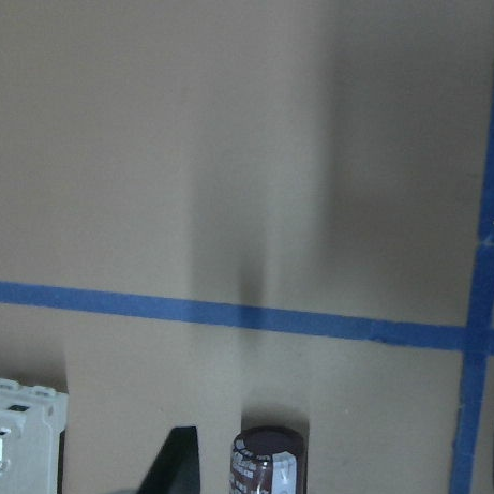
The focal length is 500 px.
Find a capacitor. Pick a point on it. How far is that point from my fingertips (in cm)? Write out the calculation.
Where the fingertips would meet: pixel (342, 437), depth ≈ 16.0 cm
Capacitor: pixel (269, 454), depth ≈ 18.8 cm
Forward = object depth - fingertip depth = 18.8 - 16.0 = 2.8 cm
Right of the fingertips ≈ -2.6 cm
Down from the fingertips ≈ 1.7 cm
Distance = √(forward² + right² + down²) = √(2.8² + (-2.6)² + 1.7²) = 4.2 cm
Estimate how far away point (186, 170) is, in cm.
20.1
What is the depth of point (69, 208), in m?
0.21
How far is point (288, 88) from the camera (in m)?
0.19
